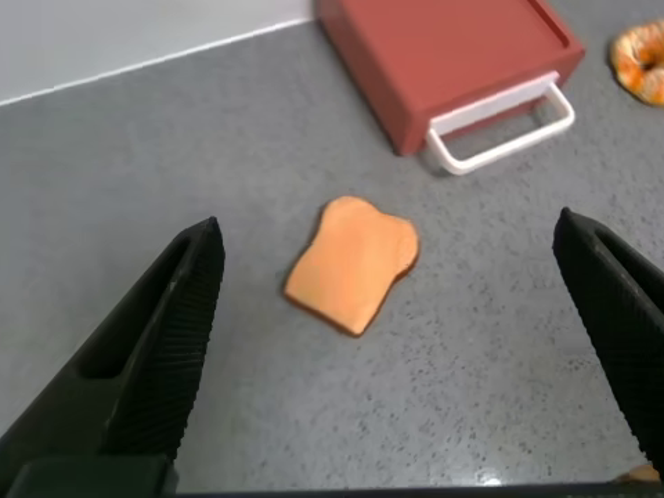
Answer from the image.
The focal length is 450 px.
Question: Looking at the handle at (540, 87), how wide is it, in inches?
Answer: 2.3 in wide.

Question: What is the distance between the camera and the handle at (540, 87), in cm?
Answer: 45.0 cm from the camera.

